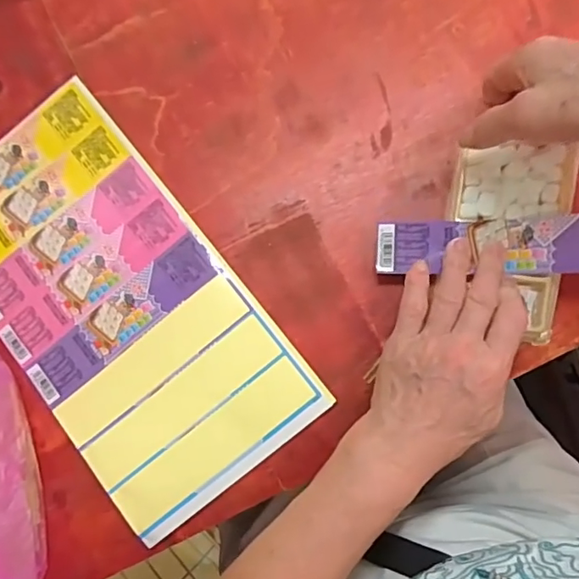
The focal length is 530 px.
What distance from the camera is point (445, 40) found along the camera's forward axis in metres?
0.427

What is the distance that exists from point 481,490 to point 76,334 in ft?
1.234

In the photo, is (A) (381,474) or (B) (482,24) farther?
(B) (482,24)

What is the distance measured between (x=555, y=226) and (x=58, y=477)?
0.401 metres

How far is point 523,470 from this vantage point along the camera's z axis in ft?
1.517

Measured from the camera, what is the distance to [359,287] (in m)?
0.395

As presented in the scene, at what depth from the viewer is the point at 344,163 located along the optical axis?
41.7 centimetres

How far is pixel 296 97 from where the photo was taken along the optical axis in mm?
433

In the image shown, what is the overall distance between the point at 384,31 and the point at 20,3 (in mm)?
309

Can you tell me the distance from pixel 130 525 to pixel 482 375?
271 mm

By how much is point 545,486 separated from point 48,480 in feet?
1.368

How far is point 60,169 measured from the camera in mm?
451

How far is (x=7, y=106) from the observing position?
47.4cm

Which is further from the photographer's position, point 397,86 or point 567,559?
point 397,86

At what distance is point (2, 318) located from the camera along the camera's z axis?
0.425 m

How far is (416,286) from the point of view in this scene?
361mm

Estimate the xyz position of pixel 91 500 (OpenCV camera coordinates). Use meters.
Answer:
(-0.151, 0.161, 0.384)

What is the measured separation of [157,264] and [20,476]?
0.190m

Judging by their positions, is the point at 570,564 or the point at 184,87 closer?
the point at 570,564

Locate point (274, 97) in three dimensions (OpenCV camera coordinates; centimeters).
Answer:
(-1.2, -14.4, 43.5)

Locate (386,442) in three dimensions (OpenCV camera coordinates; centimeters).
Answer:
(6.0, 9.7, 32.1)
